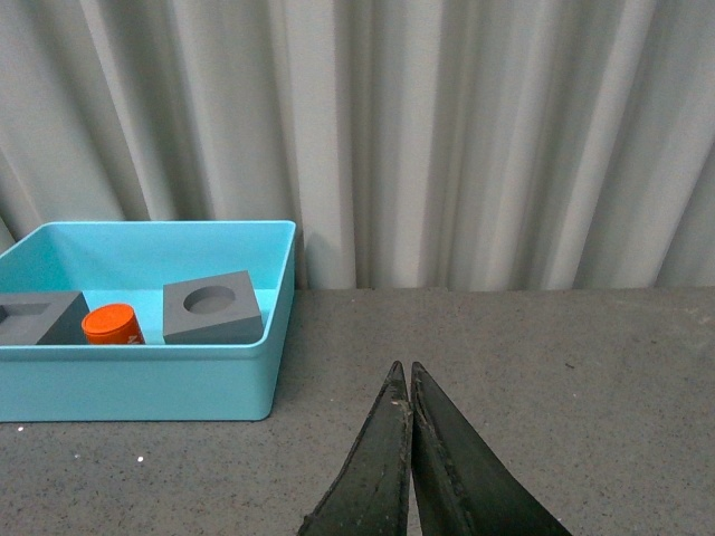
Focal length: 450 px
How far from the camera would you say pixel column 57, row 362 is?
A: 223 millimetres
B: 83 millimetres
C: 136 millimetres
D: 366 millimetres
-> D
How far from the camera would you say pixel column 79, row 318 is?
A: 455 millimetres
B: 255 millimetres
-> A
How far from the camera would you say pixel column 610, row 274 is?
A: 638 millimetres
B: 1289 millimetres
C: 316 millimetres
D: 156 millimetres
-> A
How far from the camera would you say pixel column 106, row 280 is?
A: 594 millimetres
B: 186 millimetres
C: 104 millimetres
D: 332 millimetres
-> A
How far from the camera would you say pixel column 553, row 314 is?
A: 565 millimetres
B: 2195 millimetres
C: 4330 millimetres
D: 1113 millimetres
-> A
